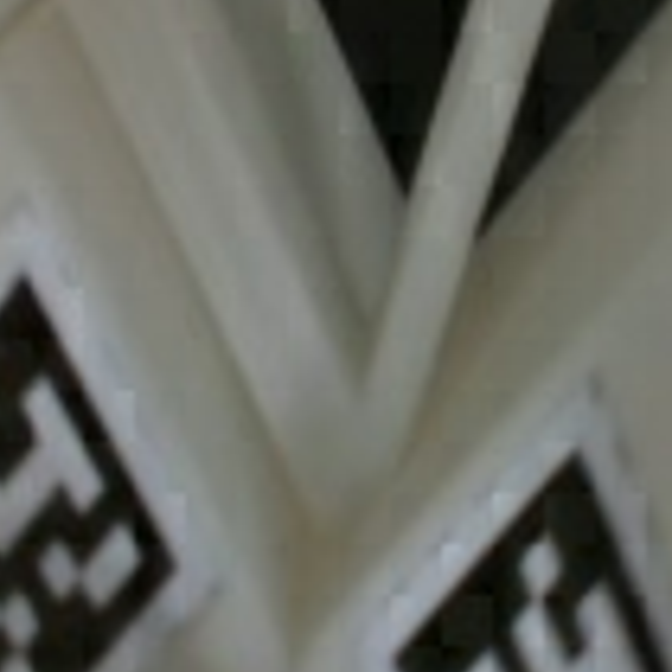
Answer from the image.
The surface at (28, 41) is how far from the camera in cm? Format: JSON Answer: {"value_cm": 8.6}
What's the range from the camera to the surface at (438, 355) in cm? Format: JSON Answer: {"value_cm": 9.6}
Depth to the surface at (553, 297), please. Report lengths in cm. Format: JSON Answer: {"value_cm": 8.9}
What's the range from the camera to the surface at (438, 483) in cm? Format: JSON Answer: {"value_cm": 9.0}
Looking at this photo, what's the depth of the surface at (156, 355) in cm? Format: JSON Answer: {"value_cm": 9.0}
